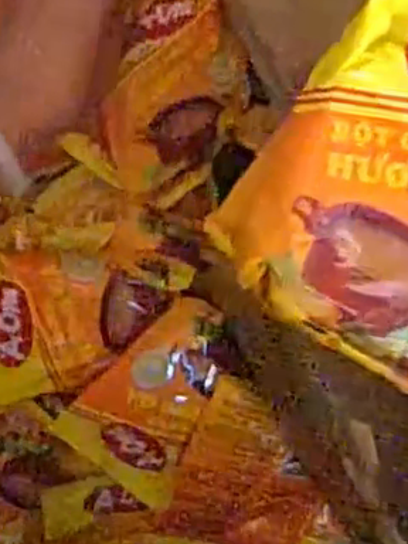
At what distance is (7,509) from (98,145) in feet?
0.800

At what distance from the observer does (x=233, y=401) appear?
0.539 m

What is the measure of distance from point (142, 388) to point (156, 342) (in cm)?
3.0

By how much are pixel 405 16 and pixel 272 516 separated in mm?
361

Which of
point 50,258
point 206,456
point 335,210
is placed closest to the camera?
point 335,210

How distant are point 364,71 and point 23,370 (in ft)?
0.963

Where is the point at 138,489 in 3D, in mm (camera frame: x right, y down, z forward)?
(-43, 143, 552)

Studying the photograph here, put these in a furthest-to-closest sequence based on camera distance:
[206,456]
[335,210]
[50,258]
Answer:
1. [206,456]
2. [50,258]
3. [335,210]

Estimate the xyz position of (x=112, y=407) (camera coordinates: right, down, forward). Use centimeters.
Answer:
(-5.6, 8.4, 52.4)

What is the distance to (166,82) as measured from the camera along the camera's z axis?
1.849 feet

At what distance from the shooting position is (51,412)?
20.59 inches

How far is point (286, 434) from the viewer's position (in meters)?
0.545

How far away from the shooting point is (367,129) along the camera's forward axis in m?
0.302

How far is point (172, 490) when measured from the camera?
0.557 meters

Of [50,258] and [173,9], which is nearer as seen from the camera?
[50,258]

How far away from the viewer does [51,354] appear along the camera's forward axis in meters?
0.510

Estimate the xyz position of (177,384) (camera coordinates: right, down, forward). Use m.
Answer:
(-0.016, 0.069, 0.523)

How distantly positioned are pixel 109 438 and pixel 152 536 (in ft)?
0.286

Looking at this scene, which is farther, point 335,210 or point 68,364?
point 68,364

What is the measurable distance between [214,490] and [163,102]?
0.255 m

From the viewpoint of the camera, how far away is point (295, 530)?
1.895ft

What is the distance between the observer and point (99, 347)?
0.517 m

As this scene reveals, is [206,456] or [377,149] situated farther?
[206,456]
